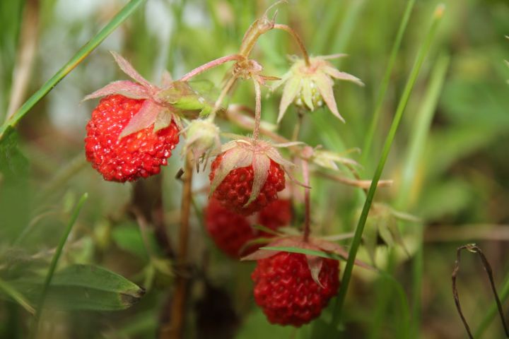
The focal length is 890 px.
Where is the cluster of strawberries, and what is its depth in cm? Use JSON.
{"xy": [233, 170], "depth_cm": 11.2}
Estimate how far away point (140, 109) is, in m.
0.111
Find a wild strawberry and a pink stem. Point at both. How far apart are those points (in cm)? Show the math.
Wild strawberry: pixel (131, 128), depth ≈ 10.9 cm
Pink stem: pixel (306, 201), depth ≈ 12.2 cm
Offset in the image plane ≈ 2.4 cm
Depth offset = 12.2 - 10.9 = 1.3 cm
Distance = √(offset in the image plane² + depth offset²) = √(2.4² + 1.3²) = 2.7 cm
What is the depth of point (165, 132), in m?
0.112
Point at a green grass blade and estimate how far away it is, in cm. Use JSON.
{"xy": [383, 160], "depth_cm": 11.4}
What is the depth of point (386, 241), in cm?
12.4
